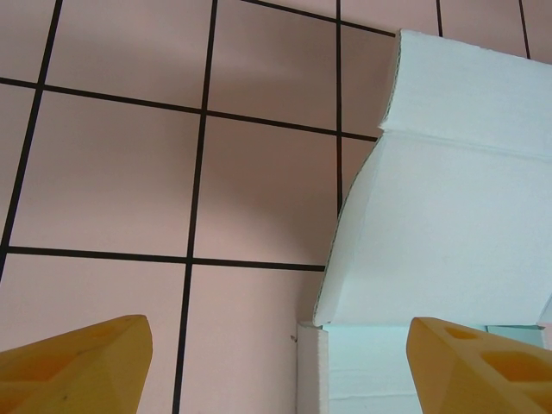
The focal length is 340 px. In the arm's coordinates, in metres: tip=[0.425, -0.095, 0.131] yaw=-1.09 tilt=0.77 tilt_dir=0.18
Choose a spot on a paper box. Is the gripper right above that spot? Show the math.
Paper box: at (448, 216)
Going straight down, the gripper lands at: (222, 315)
Error right in the picture ≈ 0.098 m
Error up in the picture ≈ 0.049 m
Picture right, in the arm's axes = (cos(yaw), sin(yaw)) = (cos(-1.09), sin(-1.09)) = (0.462, -0.887)
Picture up, in the arm's axes = (-sin(yaw), cos(yaw)) = (0.887, 0.462)
Move = error right * picture right + error up * picture up = 0.098 * (0.462, -0.887) + 0.049 * (0.887, 0.462) = (0.089, -0.064) m
New position = tip + move = (0.425, -0.095) + (0.089, -0.064) = (0.514, -0.159) m
Length of the move = sqrt(0.089^2 + (-0.064)^2) = 0.110 m
Lined up (within 0.02 m)? 0.110 >= 0.02, so no
